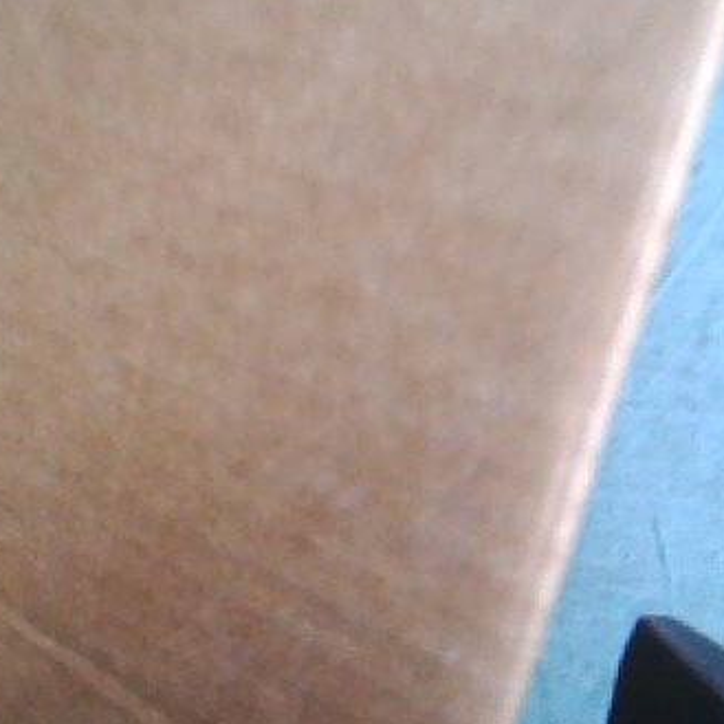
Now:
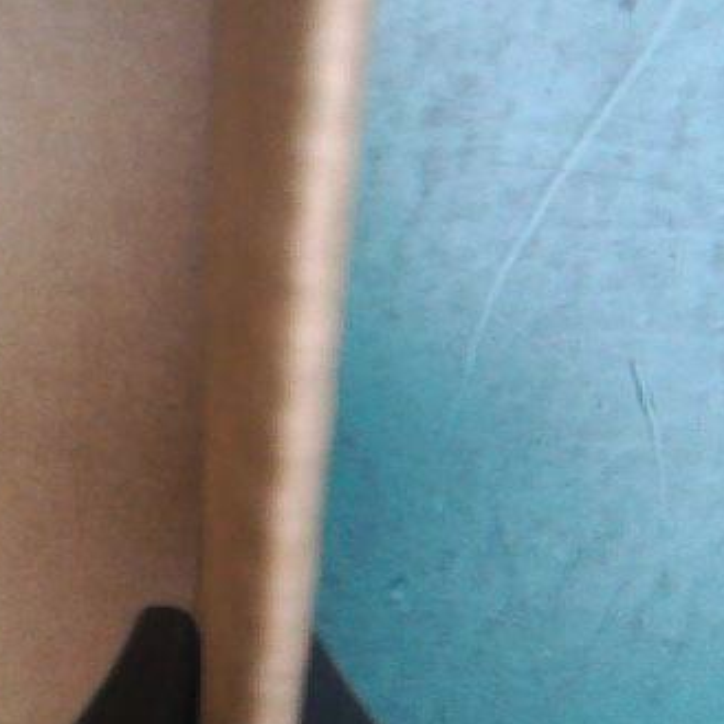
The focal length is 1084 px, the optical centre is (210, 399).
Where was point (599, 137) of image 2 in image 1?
[637, 331]
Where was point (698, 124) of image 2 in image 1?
[719, 327]
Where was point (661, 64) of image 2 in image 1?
[691, 276]
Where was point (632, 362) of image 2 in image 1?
[655, 520]
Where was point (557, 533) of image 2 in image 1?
[583, 664]
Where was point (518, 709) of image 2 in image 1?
out of view
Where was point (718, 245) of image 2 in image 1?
out of view
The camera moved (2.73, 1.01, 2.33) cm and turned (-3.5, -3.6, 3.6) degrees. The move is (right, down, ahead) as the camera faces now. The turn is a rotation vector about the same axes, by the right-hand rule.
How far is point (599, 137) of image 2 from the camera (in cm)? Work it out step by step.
Same point in image 1: (637, 331)
Lens distortion: small
Corrected for the turn = (637, 331) rotated by (3.5, 3.6, -3.6) degrees = (713, 232)
Disparity in x = 713 − 599 = 114 px
Pixels from centre = 713 − 210 = 503 px
Depth = (focal length × move right − pixels from centre × move ahead) ÷ disparity = (1084 × 2.73 − 503 × 2.33) ÷ 114 = (2959.32 − 1171.99) ÷ 114 = 1787.33 ÷ 114 = 15.7 cm
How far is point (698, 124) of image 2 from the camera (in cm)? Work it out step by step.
Same point in image 1: (719, 327)
Lens distortion: small
Corrected for the turn = (719, 327) rotated by (3.5, 3.6, -3.6) degrees = (801, 221)
Disparity in x = 801 − 698 = 103 px
Pixels from centre = 801 − 210 = 591 px
Depth = (focal length × move right − pixels from centre × move ahead) ÷ disparity = (1084 × 2.73 − 591 × 2.33) ÷ 103 = (2959.32 − 1377.03) ÷ 103 = 1582.29 ÷ 103 = 15.4 cm
